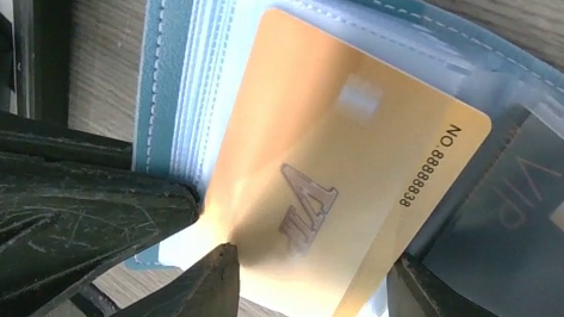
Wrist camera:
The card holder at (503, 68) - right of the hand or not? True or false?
true
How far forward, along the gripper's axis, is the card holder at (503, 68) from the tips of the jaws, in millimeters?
Approx. 9 mm.
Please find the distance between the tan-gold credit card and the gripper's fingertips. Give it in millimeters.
Roughly 44 mm.
